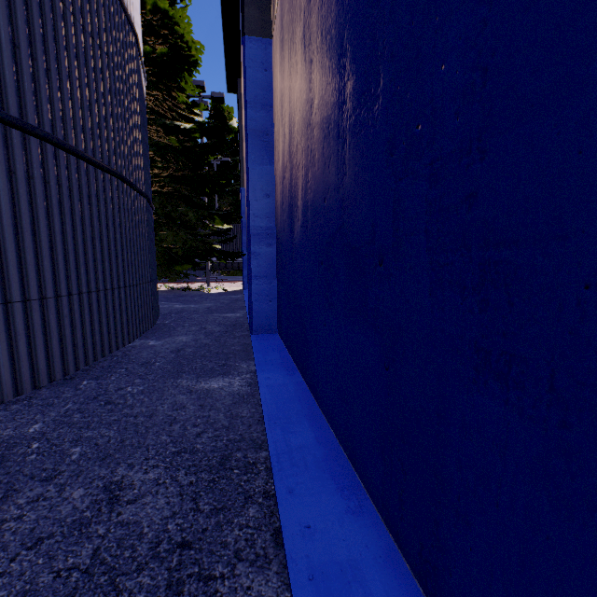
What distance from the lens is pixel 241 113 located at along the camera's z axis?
14289 millimetres

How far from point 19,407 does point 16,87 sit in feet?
10.5

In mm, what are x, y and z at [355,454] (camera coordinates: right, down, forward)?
(352, 958, 1830)

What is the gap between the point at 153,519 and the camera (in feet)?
5.19

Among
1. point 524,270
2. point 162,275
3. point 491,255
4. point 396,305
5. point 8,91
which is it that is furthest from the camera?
point 162,275

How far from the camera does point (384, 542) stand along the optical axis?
139cm

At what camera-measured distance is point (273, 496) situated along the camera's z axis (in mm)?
1726

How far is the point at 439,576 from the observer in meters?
1.06

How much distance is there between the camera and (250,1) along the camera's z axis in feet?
16.0

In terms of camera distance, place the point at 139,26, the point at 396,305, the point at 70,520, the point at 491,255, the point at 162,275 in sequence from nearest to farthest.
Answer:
the point at 491,255 → the point at 396,305 → the point at 70,520 → the point at 139,26 → the point at 162,275

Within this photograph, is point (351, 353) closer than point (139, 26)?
Yes

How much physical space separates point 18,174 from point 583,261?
4414mm

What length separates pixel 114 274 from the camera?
468cm

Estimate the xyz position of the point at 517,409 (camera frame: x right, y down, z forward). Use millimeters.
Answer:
(542, 276, 740)

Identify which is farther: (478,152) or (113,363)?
(113,363)

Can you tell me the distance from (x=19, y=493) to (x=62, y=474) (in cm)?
21

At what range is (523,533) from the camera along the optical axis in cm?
73

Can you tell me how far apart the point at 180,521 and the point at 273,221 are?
4.56m

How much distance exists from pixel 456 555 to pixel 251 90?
608cm

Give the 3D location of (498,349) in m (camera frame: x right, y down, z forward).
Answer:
(0.53, 0.13, 0.79)

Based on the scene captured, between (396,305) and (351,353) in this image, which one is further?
(351,353)

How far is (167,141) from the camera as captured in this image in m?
11.5

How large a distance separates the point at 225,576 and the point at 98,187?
15.9 feet
